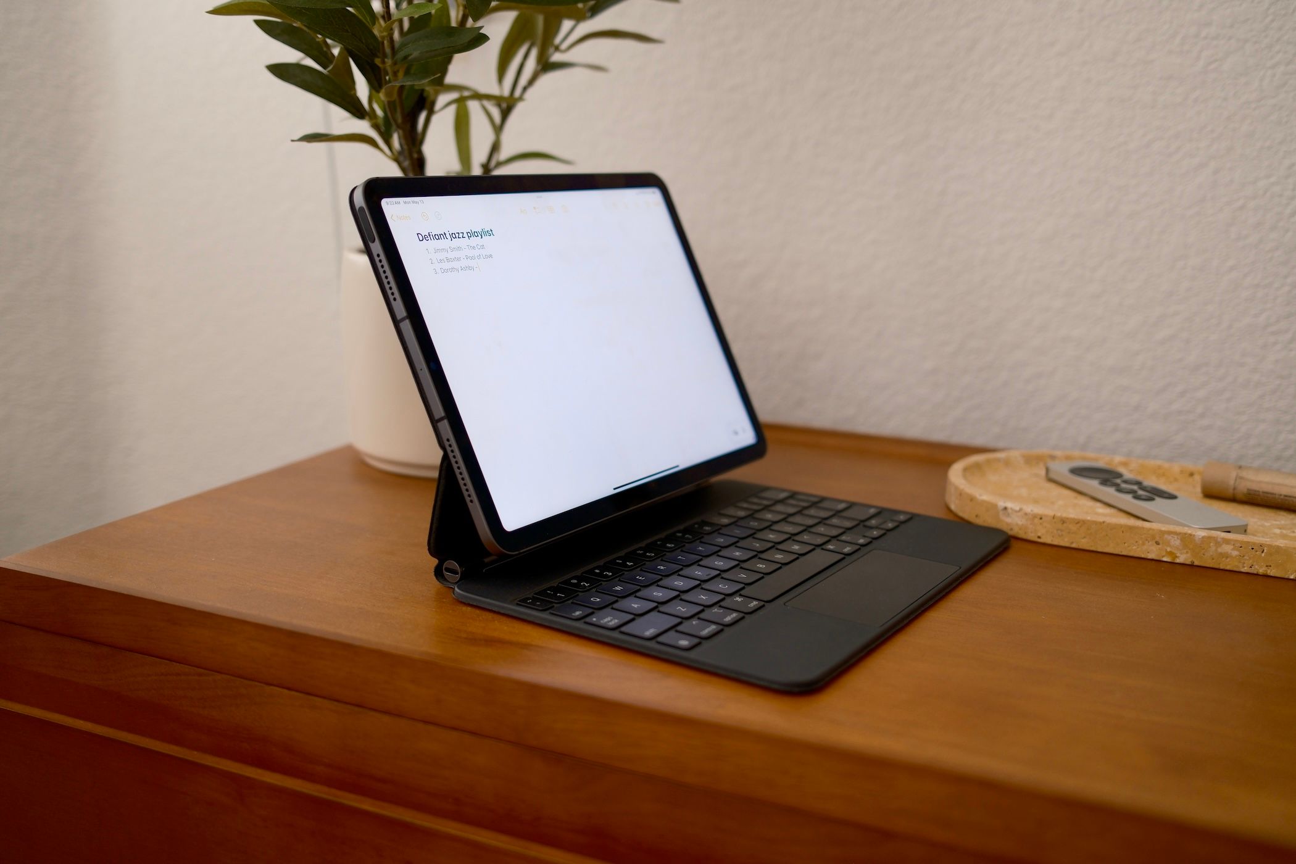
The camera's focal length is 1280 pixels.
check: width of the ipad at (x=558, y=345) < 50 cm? Yes
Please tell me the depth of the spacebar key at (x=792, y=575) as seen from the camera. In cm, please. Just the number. 60.6
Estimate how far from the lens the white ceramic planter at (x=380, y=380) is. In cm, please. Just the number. 77.6
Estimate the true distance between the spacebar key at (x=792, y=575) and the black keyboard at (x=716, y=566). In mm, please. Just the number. 37
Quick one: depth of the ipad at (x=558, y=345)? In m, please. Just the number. 0.656
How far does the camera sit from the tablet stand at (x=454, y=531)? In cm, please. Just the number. 60.1
